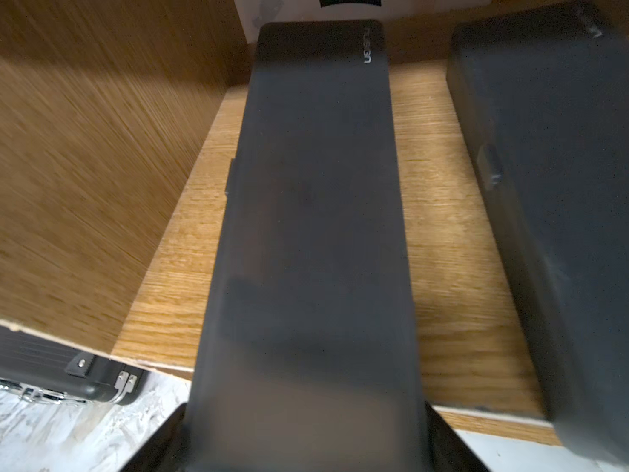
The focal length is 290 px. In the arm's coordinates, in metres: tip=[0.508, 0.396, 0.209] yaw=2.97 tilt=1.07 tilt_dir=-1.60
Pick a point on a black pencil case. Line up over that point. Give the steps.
Black pencil case: at (314, 222)
Going straight down, the gripper lands at: (307, 417)
Offset right in the picture ≈ 0.009 m
Offset up in the picture ≈ 0.055 m
Picture right, in the arm's axes = (cos(yaw), sin(yaw)) = (cos(2.97), sin(2.97)) = (-0.985, 0.171)
Picture up, in the arm's axes = (-sin(yaw), cos(yaw)) = (-0.171, -0.985)
Move = offset right × picture right + offset up × picture up = 0.009 × (-0.985, 0.171) + 0.055 × (-0.171, -0.985) = (-0.018, -0.053) m
Target = tip + move = (0.508, 0.396) + (-0.018, -0.053) = (0.490, 0.343) m
Distance to move = √((-0.018)² + (-0.053)²) = 0.056 m
Lined up to begin with (within 0.02 m)? 0.056 ≥ 0.02, so no
